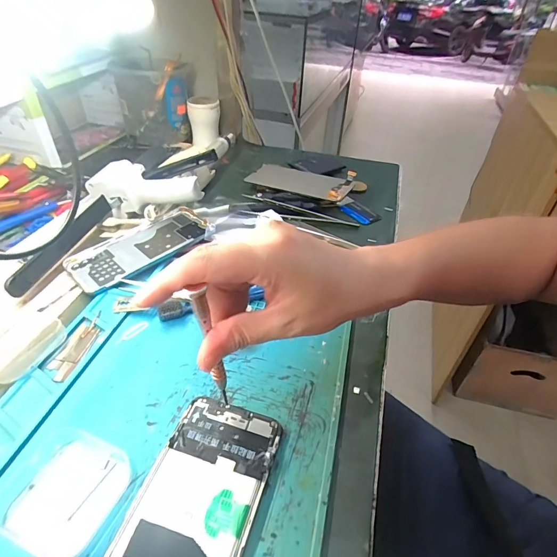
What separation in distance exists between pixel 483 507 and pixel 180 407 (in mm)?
392

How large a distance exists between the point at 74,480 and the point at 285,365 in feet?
0.545

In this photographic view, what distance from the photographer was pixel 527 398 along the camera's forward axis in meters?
1.068

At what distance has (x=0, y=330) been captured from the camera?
339 mm

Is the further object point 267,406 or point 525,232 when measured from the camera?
point 525,232

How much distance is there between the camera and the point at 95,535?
0.215 metres

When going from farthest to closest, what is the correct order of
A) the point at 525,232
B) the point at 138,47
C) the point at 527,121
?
the point at 527,121
the point at 138,47
the point at 525,232

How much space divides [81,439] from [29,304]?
0.175 meters

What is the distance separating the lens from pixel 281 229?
0.708 feet

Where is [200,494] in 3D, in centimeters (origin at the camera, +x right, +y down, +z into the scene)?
(-4.8, 13.3, 22.6)

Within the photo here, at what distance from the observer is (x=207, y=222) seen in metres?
0.446

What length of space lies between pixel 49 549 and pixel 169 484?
0.069 m

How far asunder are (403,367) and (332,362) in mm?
926

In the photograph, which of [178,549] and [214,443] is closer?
[178,549]

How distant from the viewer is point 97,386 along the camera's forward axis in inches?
11.36

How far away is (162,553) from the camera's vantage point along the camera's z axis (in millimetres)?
201

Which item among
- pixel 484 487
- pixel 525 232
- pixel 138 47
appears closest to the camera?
pixel 525 232

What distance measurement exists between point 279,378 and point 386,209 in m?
0.314

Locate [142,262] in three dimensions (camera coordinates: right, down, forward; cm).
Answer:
(-14.6, -1.7, 39.6)

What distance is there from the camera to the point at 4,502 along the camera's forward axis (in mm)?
223

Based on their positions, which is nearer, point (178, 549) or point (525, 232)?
point (178, 549)

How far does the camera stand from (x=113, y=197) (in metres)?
0.446

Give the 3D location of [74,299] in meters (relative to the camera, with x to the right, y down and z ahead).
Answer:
(-0.200, 0.020, 0.360)
